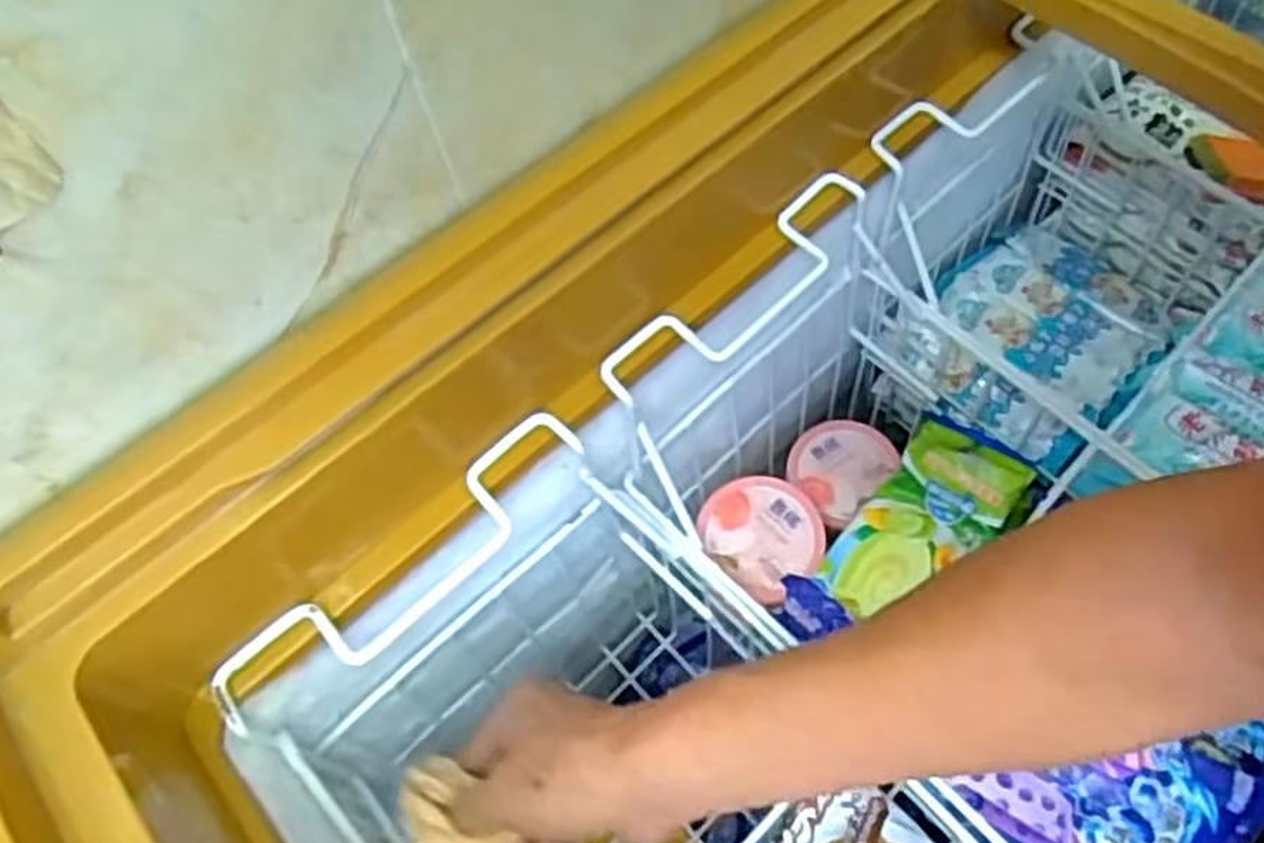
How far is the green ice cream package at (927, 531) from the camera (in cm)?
61.5
